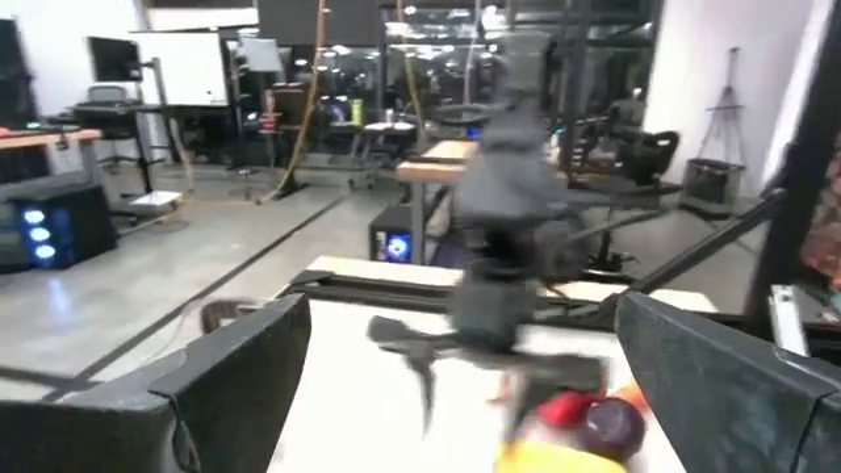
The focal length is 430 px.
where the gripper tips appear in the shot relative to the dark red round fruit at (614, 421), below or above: above
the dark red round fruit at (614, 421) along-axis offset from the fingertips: 22.4 cm
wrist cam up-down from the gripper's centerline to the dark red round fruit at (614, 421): down by 24.4 cm
